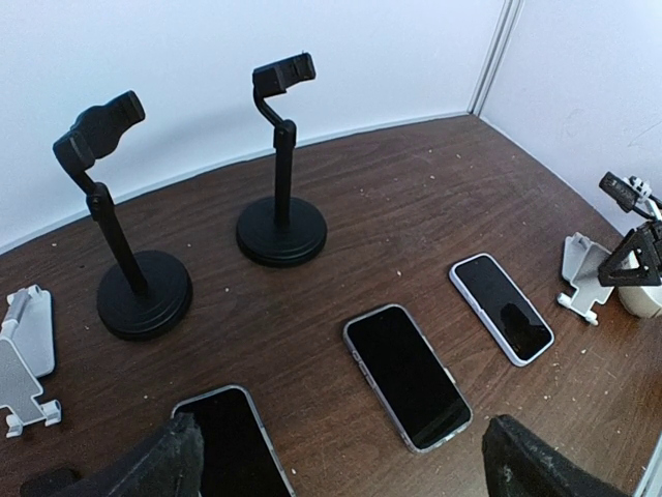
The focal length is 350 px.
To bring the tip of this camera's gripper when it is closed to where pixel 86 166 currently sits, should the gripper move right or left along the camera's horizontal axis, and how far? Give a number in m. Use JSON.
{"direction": "left", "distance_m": 0.153}

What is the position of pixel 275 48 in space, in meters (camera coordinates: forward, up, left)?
(0.443, 0.309, 0.095)

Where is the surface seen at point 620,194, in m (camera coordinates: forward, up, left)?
(0.318, 0.077, -0.334)

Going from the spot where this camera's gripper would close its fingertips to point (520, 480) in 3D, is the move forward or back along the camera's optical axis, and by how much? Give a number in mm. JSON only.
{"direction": "back", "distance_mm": 24}

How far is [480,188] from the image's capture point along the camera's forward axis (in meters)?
0.560

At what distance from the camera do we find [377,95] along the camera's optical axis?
24.36 inches

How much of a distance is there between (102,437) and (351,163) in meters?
0.503

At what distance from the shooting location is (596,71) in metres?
0.519

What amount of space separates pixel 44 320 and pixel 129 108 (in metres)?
0.265

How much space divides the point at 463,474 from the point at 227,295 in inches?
11.85

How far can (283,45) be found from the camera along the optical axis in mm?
446

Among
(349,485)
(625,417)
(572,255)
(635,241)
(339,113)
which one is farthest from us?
(339,113)

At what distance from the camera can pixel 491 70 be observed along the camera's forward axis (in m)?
0.725

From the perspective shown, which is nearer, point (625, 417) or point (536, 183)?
point (625, 417)

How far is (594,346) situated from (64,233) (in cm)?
74.1

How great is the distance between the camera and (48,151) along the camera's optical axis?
0.336m

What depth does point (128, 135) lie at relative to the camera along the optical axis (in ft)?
1.322

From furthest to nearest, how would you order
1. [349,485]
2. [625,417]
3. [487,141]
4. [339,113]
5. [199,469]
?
1. [487,141]
2. [339,113]
3. [625,417]
4. [349,485]
5. [199,469]

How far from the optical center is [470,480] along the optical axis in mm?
263

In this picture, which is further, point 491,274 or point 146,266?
point 491,274

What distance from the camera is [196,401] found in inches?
10.75

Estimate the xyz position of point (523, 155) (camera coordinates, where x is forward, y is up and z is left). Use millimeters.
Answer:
(684, 231, -411)

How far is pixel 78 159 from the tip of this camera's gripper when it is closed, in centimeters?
20.4

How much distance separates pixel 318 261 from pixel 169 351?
0.643ft

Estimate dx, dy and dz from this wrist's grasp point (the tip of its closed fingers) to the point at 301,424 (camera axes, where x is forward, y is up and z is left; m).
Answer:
(0.193, -0.094, 0.036)

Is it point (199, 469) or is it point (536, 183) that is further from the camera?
point (536, 183)

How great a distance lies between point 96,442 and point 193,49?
469 millimetres
